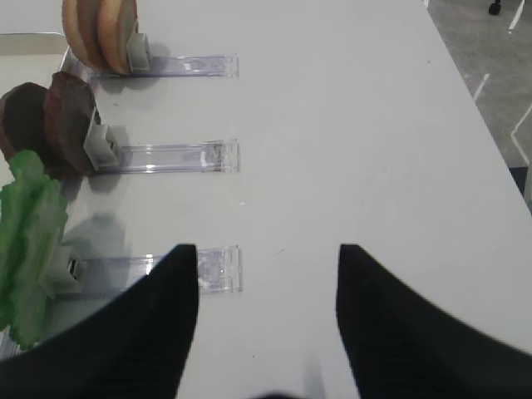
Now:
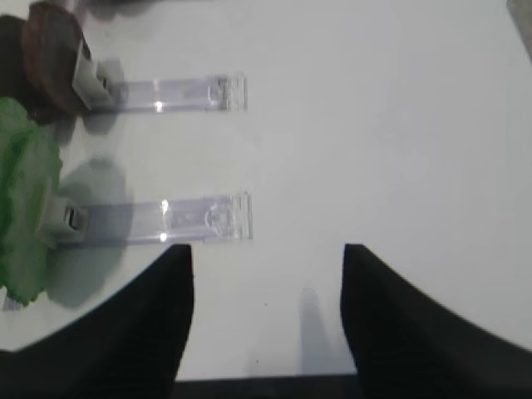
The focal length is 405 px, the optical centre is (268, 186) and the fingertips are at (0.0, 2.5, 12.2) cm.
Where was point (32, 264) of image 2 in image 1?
[34, 308]
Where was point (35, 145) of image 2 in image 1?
[49, 195]
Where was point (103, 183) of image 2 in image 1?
[103, 237]
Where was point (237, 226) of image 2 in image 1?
[228, 279]
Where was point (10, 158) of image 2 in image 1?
[29, 203]
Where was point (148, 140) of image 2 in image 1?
[147, 198]
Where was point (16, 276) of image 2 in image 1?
[20, 314]
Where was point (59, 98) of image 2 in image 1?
[71, 156]
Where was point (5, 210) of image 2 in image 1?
[19, 249]
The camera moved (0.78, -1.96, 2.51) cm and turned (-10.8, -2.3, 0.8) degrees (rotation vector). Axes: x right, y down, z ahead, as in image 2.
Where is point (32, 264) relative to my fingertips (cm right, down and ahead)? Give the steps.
Match in image 1: (34, 308)
Lens distortion: small
Without the rotation = (34, 308) rotated by (10.8, 2.3, -0.8) degrees = (65, 230)
Shift in y = 230 - 264 = -34 px
Pixels from centre = 230 - 186 = 44 px
Depth = (focal length * move down - pixels from centre * move ahead) / shift = (405 * (-1.96) - 44 * 2.51) / (-34) = (-793.8 - 110.44) / (-34) = -904.24 / (-34) = 26.6 cm
Right of the camera ≈ -15.3 cm
Down from the camera ≈ 5.1 cm
From the fingertips = (right, down, depth) - fingertips = (-15.3, 5.1, 26.6) - (0.0, 2.5, 12.2) = (-15.3, 2.6, 14.4) cm
Between the fingers? no
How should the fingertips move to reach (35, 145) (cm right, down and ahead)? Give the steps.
Match in image 1: (49, 195)
Lens distortion: small
Without the rotation = (49, 195) rotated by (10.8, 2.3, -0.8) degrees = (67, 122)
Shift in x = 67 - 35 = 32 px
Pixels from centre = 67 - 268 = -201 px
Depth = (focal length * move right - pixels from centre * move ahead) / shift = (405 * 0.78 - (-201) * 2.51) / 32 = (315.9 - (-504.51)) / 32 = 820.41 / 32 = 25.6 cm
Right of the camera ≈ -14.5 cm
Down from the camera ≈ -2.6 cm
From the fingertips = (right, down, depth) - fingertips = (-14.5, -2.6, 25.6) - (0.0, 2.5, 12.2) = (-14.5, -5.1, 13.4) cm
Between the fingers? no
